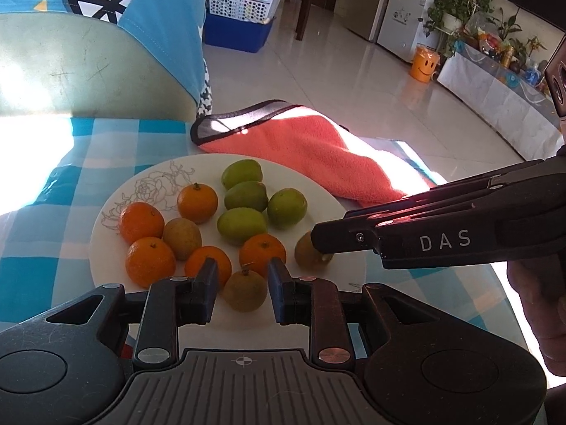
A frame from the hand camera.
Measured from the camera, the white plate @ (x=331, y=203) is 26.2 centimeters away.
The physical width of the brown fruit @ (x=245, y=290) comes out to 2.5 centimeters.
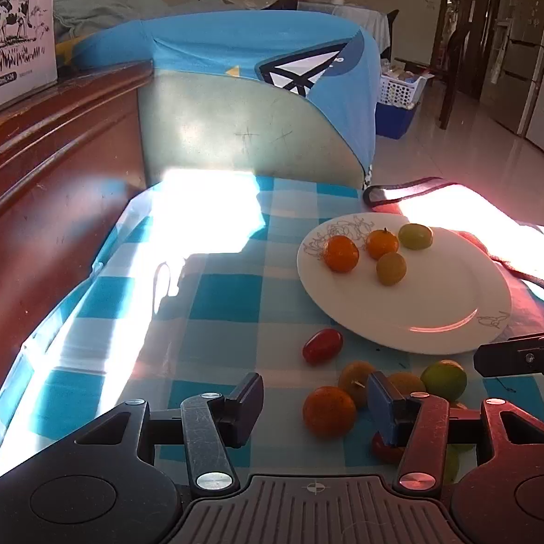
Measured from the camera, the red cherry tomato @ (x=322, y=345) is 23.5 centimeters away.
